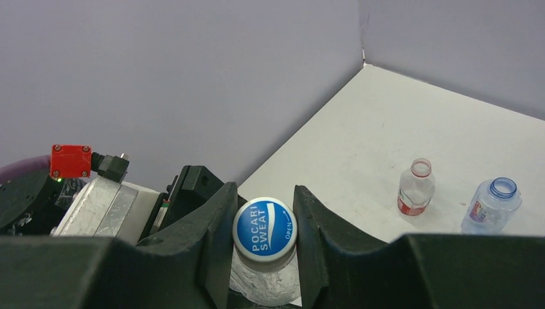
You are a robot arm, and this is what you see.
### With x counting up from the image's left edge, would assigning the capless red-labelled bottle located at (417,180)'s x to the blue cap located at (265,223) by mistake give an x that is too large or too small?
too large

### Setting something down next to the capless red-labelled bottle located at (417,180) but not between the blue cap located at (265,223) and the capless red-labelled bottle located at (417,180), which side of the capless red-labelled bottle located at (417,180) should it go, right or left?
right

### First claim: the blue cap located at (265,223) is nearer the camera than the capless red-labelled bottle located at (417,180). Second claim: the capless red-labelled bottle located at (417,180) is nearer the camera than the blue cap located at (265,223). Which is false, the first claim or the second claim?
the second claim

